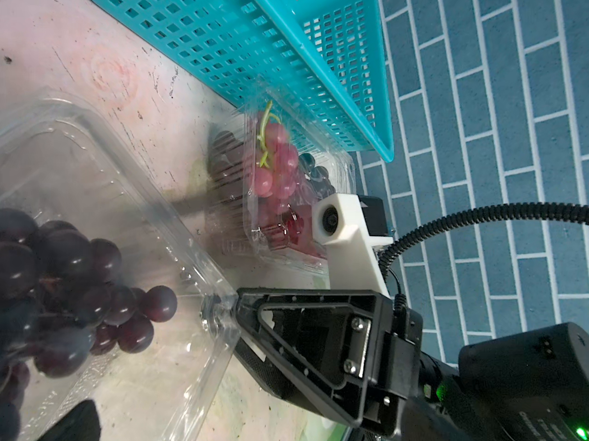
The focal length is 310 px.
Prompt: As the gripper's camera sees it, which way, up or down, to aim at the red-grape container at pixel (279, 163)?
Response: up

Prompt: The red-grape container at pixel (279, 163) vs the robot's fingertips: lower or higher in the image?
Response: higher

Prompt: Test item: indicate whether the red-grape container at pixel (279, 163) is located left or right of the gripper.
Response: right

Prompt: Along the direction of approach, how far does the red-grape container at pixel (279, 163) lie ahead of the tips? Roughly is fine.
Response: 158 mm

